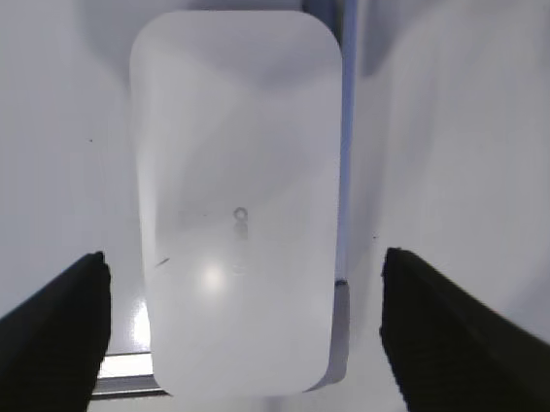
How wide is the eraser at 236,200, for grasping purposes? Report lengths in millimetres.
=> A gripper closing on the eraser at 236,200 needs an opening of about 59 mm.
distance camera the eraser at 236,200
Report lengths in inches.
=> From where the picture was taken, the eraser at 236,200 is about 5.6 in away.
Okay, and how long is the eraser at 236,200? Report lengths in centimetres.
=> The actual length of the eraser at 236,200 is close to 12.9 cm.
